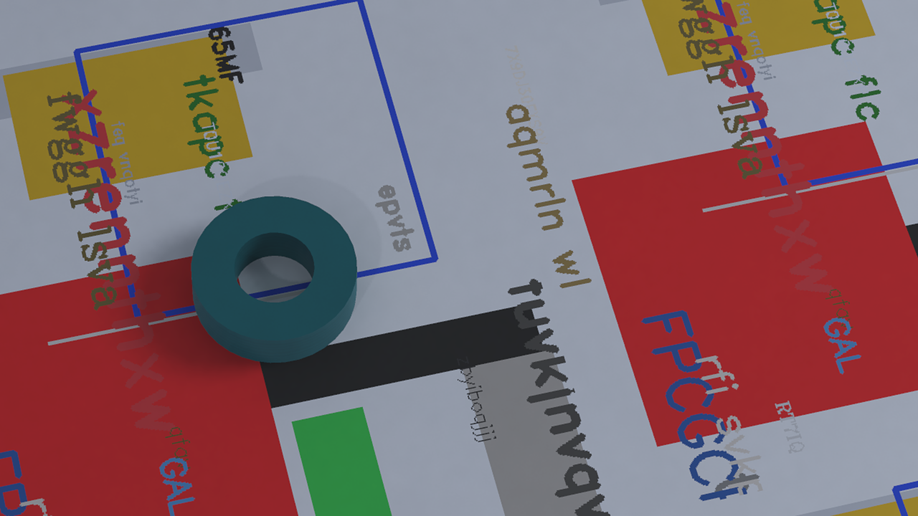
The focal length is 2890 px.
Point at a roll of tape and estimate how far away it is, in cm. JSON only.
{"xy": [281, 320], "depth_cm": 114.0}
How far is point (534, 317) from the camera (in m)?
1.167
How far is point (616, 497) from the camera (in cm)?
113.0
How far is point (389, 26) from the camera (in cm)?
123.4
